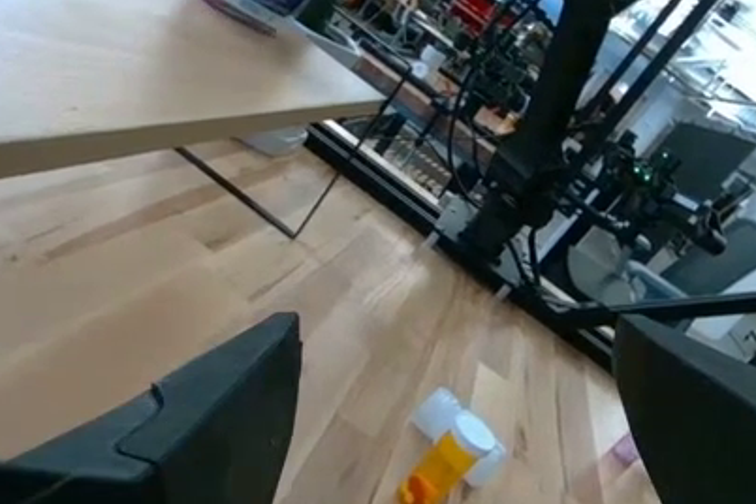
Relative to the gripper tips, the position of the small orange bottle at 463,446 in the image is lower.
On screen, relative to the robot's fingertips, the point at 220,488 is lower.
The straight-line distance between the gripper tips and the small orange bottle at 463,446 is 9.2in.
